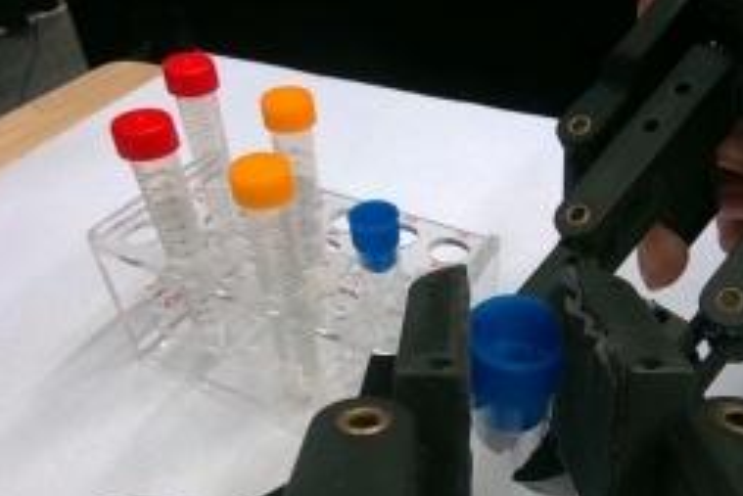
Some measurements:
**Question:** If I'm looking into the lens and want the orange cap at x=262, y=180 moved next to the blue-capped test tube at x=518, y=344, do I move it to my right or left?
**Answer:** left

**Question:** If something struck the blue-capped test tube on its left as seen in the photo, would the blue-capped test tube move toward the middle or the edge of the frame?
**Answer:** the edge

